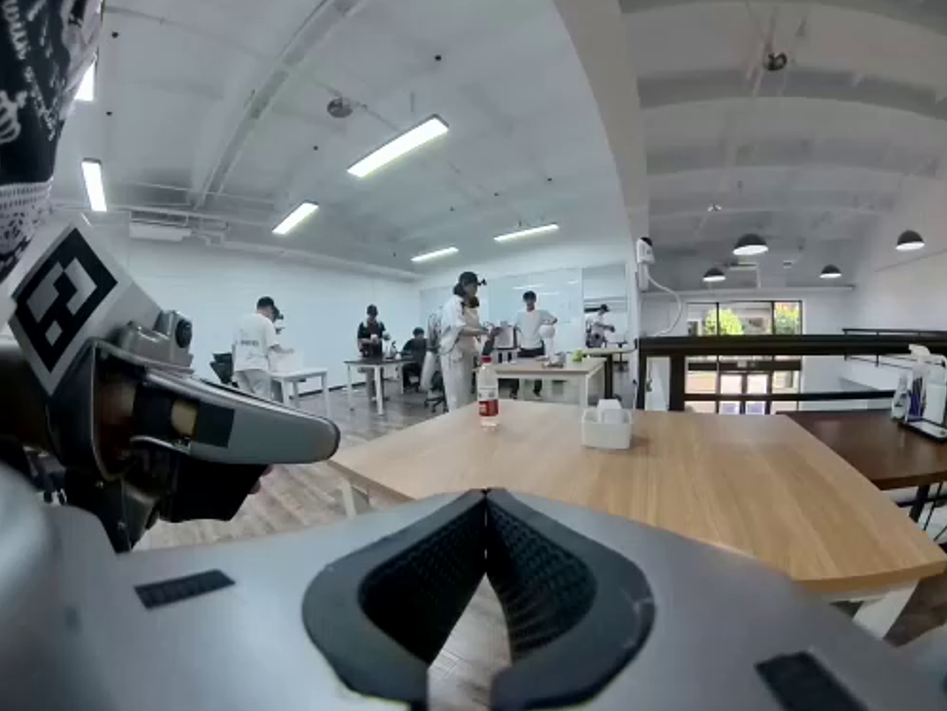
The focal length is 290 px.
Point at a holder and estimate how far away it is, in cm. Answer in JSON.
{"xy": [605, 430], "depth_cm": 66.6}
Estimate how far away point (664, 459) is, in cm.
57.3
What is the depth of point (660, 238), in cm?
539.8
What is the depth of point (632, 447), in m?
0.655
